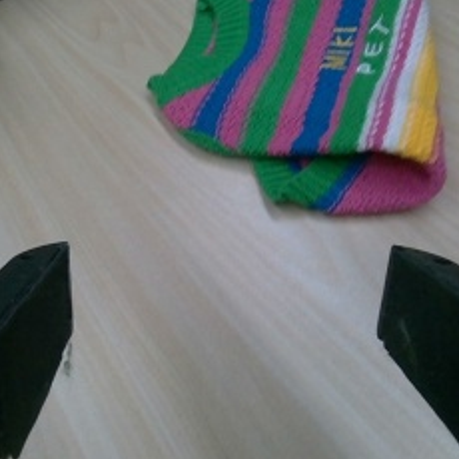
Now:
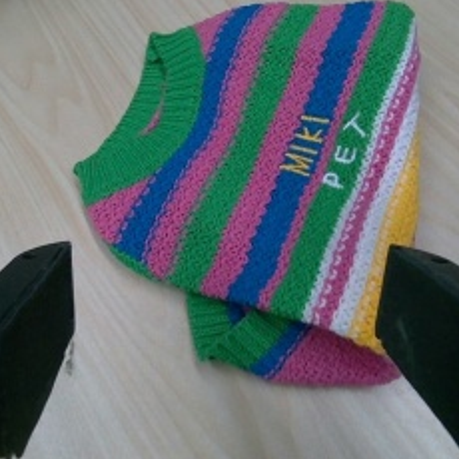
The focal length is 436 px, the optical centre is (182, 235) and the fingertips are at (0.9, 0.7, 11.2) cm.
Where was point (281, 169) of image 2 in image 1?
[322, 67]
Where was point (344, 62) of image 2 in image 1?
out of view
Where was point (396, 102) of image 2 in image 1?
[410, 5]
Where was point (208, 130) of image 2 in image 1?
[257, 48]
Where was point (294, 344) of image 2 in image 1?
[350, 182]
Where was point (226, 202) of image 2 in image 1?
[280, 92]
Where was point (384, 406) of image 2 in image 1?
[430, 224]
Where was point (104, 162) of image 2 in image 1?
[174, 75]
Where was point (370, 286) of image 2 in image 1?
[409, 117]
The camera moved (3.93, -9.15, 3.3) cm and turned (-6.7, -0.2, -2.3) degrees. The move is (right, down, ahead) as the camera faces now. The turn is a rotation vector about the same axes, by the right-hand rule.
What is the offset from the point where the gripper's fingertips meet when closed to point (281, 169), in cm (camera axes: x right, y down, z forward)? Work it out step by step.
In image 1: (322, 67)
Lens distortion: small
With the camera's turn undone = (322, 67) rotated by (6.7, 0.2, 2.3) degrees = (339, 11)
Shift in y = 11 - 169 = -158 px
Pixels from centre = 11 - 235 = -224 px
Depth = (focal length * move down - pixels from centre * move ahead) / shift = (436 * (-9.15) - (-224) * 3.3) / (-158) = (-3989.4 - (-739.2)) / (-158) = -3250.2 / (-158) = 20.6 cm
Right of the camera = (x - centre x) * depth / focal length = (281 - 182) * 20.6 / 436 = 4.7 cm
Down from the camera = (y - centre y) * depth / focal length = (169 - 235) * 20.6 / 436 = -3.1 cm
Offset = (right, down, depth) - fingertips = (4.7, -3.1, 20.6) - (0.9, 0.7, 11.2) = (3.8, -3.8, 9.4) cm
Would closing now pinch that exact spot? no
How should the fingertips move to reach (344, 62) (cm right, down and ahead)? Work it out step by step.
In image 1: out of view, so can't triangulate
Estimated depth ≈ 20.5 cm
Right of the camera = (x - centre x) * depth / focal length = (344 - 182) * 20.5 / 436 = 7.6 cm
Down from the camera = (y - centre y) * depth / focal length = (62 - 235) * 20.5 / 436 = -8.1 cm
Offset = (right, down, depth) - fingertips = (7.6, -8.1, 20.5) - (0.9, 0.7, 11.2) = (6.7, -8.8, 9.3) cm
Would closing now pinch that exact spot? no
